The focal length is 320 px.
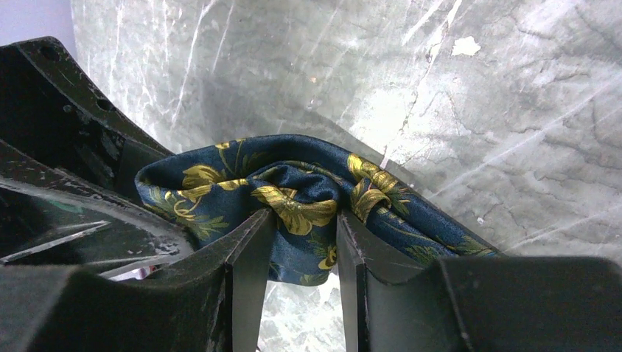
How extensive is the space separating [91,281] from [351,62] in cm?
12.6

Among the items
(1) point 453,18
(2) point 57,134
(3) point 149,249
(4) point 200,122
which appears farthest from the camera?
(4) point 200,122

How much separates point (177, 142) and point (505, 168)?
257 millimetres

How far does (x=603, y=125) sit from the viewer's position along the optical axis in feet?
0.278

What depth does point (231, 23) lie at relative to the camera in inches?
7.49

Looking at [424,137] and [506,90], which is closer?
[506,90]

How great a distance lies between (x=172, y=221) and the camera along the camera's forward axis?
13.5cm

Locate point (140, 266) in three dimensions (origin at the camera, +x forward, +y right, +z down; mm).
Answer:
(144, -76, 40)

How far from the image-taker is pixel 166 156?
16.0 cm

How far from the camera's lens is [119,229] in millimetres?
135

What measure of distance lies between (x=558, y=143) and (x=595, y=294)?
7.9 cm

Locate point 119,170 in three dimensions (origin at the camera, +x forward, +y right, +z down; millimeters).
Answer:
(172, -103, -3)

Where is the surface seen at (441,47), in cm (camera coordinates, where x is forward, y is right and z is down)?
(11.0, 4.6, -4.5)

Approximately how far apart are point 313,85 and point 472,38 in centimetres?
7.4

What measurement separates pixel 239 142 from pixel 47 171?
7.6 centimetres

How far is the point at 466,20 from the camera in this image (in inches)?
4.03

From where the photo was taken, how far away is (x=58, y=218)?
0.448 ft

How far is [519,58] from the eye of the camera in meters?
0.095

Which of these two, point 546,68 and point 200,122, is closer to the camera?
point 546,68

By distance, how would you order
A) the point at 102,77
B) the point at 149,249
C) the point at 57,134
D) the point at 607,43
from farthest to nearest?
the point at 102,77
the point at 57,134
the point at 149,249
the point at 607,43

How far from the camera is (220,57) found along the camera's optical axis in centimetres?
20.7

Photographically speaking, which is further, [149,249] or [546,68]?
[149,249]

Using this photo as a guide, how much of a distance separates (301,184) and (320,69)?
56mm
